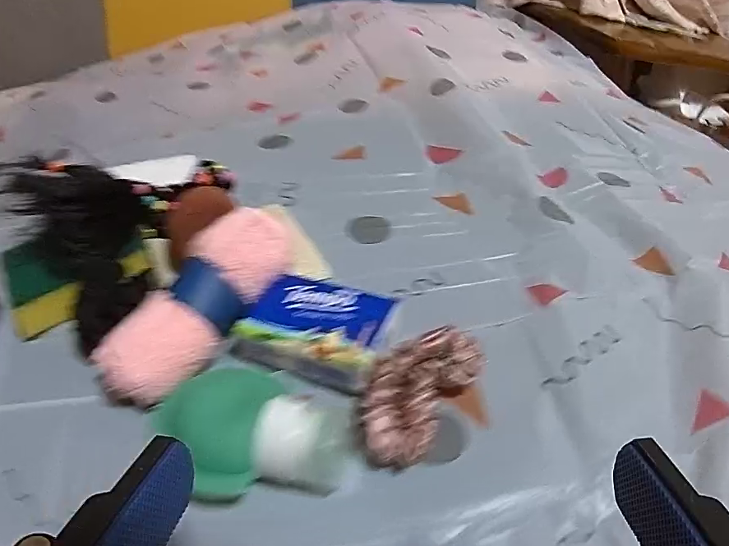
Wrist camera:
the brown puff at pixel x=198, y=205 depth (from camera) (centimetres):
28.6
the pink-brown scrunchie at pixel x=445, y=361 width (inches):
1.4
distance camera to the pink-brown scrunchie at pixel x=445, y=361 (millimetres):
242
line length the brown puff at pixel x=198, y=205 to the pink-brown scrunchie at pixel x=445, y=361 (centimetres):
17.3
